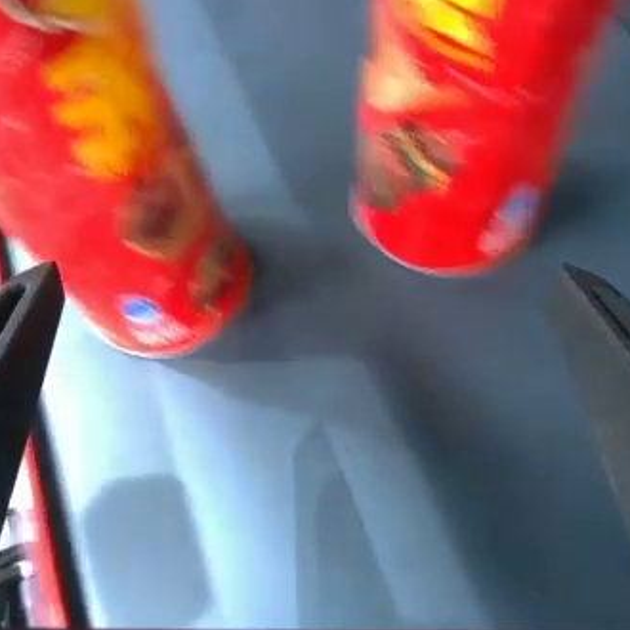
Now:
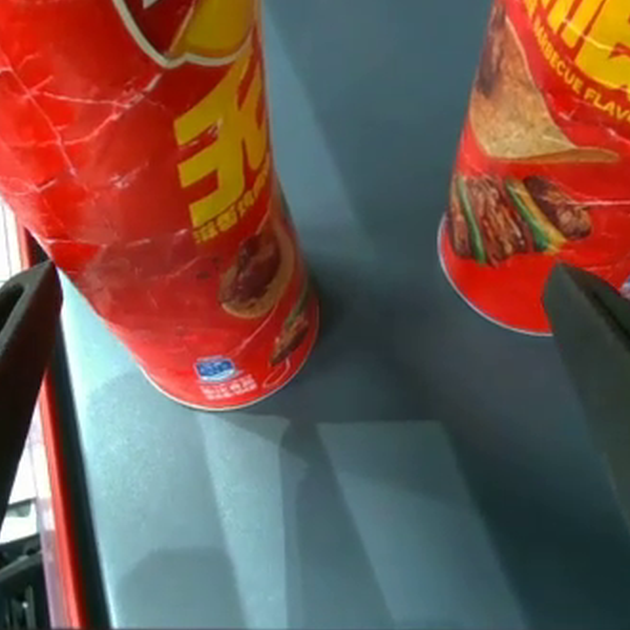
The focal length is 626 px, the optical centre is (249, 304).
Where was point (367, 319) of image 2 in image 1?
[294, 273]
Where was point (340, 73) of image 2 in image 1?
[265, 61]
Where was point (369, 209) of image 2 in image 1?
[294, 178]
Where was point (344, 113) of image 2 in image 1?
[270, 96]
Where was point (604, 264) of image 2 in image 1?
[478, 198]
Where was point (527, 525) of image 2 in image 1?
[438, 438]
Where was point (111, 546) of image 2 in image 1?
[69, 485]
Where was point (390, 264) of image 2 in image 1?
[313, 224]
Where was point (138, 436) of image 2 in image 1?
[91, 387]
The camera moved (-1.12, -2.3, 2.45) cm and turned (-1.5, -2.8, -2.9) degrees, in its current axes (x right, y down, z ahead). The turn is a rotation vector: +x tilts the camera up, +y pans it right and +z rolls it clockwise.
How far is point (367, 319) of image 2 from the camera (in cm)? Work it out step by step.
Same point in image 1: (294, 273)
Lens distortion: small
With the camera's turn undone = (294, 273) rotated by (1.5, 2.8, 2.9) degrees = (327, 259)
Parallax in y = 259 - 319 = -60 px
Pixels from centre = 259 - 304 = -45 px
Depth = (focal length * move down - pixels from centre * move ahead) / parallax = (626 * (-2.3) - (-45) * 2.45) / (-60) = (-1439.8 - (-110.25)) / (-60) = -1329.55 / (-60) = 22.2 cm
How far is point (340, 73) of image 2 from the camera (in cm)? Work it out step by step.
Same point in image 1: (265, 61)
Lens distortion: small
With the camera's turn undone = (265, 61) rotated by (1.5, 2.8, 2.9) degrees = (309, 43)
Parallax in x = 309 - 340 = -31 px
Pixels from centre = 309 - 249 = 60 px
Depth = (focal length * move right - pixels from centre * move ahead) / parallax = (626 * (-1.12) - 60 * 2.45) / (-31) = (-701.12 - 147) / (-31) = -848.12 / (-31) = 27.4 cm
